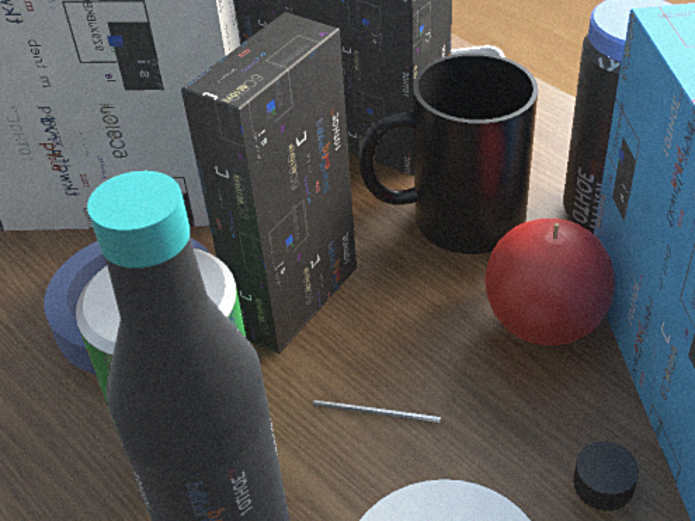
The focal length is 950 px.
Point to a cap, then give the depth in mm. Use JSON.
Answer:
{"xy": [605, 475], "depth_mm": 481}

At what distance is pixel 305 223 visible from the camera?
54.5 centimetres

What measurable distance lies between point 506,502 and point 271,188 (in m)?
0.20

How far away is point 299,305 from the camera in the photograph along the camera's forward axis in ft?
1.88

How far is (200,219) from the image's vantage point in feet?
2.16

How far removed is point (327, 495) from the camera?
0.50m

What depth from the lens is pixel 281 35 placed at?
1.634 feet

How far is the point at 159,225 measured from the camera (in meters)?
0.32

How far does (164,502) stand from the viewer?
40.0 cm

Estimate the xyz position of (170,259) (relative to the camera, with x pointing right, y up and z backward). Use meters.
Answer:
(-0.059, 0.001, -0.328)

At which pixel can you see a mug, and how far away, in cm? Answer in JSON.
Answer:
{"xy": [464, 155], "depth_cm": 57.2}

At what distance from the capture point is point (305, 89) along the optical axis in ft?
1.62

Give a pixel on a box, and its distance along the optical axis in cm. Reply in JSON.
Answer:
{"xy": [277, 173], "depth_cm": 50.1}

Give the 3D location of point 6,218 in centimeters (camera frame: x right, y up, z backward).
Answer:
(-22.6, 2.8, -66.2)

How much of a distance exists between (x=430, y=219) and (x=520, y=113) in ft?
0.33
